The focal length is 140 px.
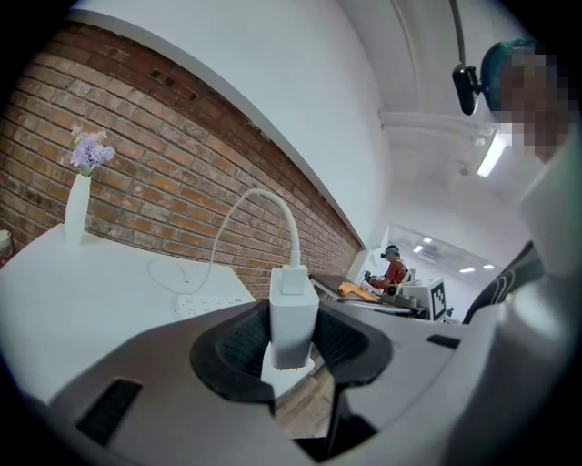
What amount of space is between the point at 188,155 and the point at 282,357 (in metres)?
0.659

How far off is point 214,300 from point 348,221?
4.521ft

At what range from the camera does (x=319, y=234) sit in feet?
4.283

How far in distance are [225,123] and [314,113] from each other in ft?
1.509

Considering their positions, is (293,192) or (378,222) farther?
(378,222)

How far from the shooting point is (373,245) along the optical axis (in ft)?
8.349

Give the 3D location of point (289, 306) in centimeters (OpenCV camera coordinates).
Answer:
(-0.1, 4.4, 7.6)

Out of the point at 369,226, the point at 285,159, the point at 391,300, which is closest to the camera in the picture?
the point at 391,300

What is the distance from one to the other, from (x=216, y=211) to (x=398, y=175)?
11.286 ft

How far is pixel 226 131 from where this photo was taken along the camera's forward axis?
0.488m

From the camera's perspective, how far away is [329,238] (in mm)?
1496

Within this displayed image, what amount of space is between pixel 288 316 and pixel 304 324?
15 mm

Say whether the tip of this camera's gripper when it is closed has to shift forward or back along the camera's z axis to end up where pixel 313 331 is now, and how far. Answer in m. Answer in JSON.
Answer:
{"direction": "back", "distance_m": 0.022}

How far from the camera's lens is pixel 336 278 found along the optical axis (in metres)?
1.875

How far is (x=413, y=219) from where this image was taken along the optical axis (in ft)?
7.308

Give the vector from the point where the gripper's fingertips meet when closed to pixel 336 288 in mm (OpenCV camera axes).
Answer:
(478, 543, 1234)

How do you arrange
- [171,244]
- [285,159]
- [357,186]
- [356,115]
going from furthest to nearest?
[357,186] → [356,115] → [285,159] → [171,244]

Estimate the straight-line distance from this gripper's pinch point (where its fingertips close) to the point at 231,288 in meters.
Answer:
0.521

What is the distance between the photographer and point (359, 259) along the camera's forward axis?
8.600 ft

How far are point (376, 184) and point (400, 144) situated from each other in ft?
3.106

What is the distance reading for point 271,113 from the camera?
454mm

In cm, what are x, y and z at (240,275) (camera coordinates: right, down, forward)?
(-30.8, 26.4, 79.5)

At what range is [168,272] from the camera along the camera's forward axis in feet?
1.272

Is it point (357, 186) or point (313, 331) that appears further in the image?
point (357, 186)

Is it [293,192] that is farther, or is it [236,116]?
[293,192]

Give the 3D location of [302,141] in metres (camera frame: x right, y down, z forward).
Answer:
(0.059, -0.459, 0.616)

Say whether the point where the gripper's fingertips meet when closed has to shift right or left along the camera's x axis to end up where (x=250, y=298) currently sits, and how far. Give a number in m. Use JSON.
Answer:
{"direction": "left", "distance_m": 0.174}
